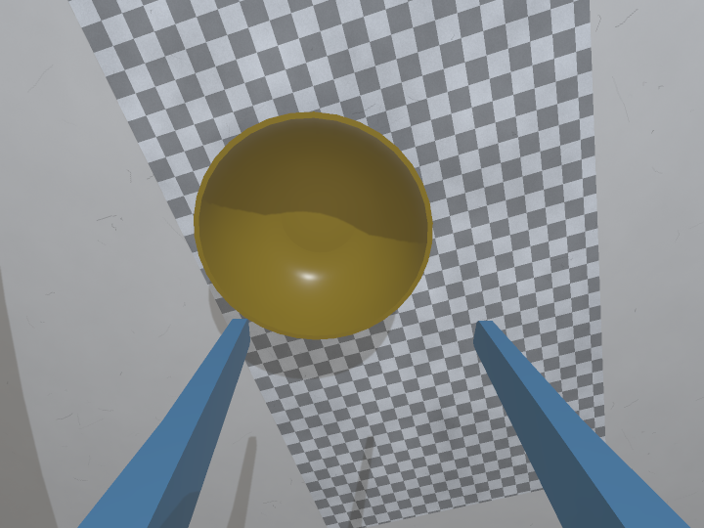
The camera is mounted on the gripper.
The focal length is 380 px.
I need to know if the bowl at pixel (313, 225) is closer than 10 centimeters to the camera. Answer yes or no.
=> No.
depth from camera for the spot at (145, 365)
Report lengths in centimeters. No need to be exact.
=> 31
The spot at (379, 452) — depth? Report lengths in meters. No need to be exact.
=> 0.36
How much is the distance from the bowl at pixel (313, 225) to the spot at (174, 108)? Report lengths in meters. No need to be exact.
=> 0.11
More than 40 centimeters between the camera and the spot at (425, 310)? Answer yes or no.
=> No.
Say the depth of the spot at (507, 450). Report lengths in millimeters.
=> 361
